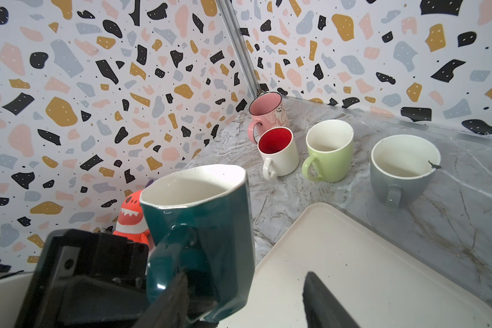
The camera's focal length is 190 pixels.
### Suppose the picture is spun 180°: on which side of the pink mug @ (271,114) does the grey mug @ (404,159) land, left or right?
Left.

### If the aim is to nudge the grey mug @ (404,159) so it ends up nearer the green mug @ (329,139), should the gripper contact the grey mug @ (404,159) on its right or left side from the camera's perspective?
Right.

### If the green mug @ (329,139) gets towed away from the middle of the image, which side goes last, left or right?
Left.

